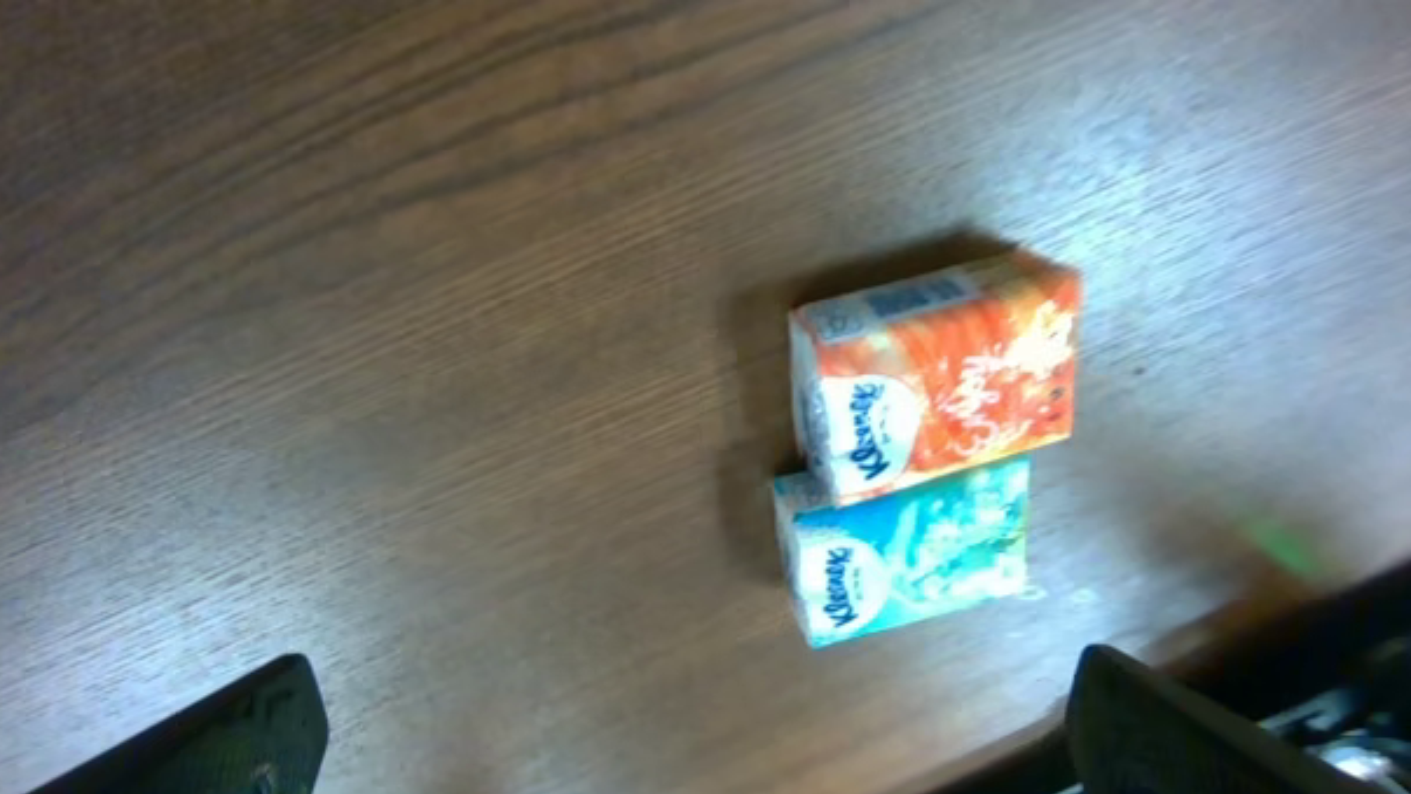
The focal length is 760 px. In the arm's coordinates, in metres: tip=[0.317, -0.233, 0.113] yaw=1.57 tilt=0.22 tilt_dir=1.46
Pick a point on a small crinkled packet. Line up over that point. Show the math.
Small crinkled packet: pixel (899, 558)
Spot straight below the gripper: (599, 340)
Error right in the picture ≈ 0.083 m
Error up in the picture ≈ -0.066 m
Picture right, in the arm's axes = (cos(yaw), sin(yaw)) = (cos(1.57), sin(1.57)) = (0.001, 1.000)
Picture up, in the arm's axes = (-sin(yaw), cos(yaw)) = (-1.000, 0.001)
Move = error right × picture right + error up × picture up = 0.083 × (0.001, 1.000) + (-0.066) × (-1.000, 0.001) = (0.066, 0.083) m
New position = tip + move = (0.317, -0.233) + (0.066, 0.083) = (0.383, -0.150) m
Length of the move = √(0.066² + 0.083²) = 0.106 m
Lined up before the move (within 0.02 m)? 0.106 ≥ 0.02, so no
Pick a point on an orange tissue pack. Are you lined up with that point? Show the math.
Orange tissue pack: pixel (937, 352)
Spot straight below the gripper: (599, 340)
Error right in the picture ≈ 0.085 m
Error up in the picture ≈ 0.000 m
Picture right, in the arm's axes = (cos(yaw), sin(yaw)) = (cos(1.57), sin(1.57)) = (0.001, 1.000)
Picture up, in the arm's axes = (-sin(yaw), cos(yaw)) = (-1.000, 0.001)
Move = error right × picture right + error up × picture up = 0.085 × (0.001, 1.000) + 0.000 × (-1.000, 0.001) = (0.000, 0.085) m
New position = tip + move = (0.317, -0.233) + (0.000, 0.085) = (0.317, -0.148) m
Length of the move = √(0.000² + 0.085²) = 0.085 m
Lined up (within 0.02 m)? 0.085 ≥ 0.02, so no
